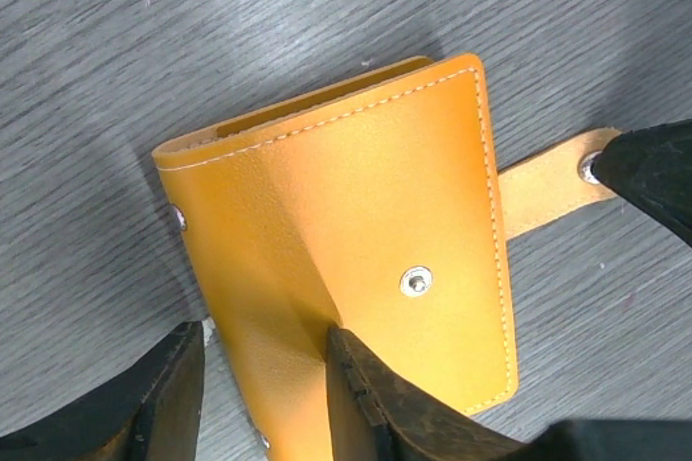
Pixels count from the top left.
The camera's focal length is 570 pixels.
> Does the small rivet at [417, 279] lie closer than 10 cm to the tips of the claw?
yep
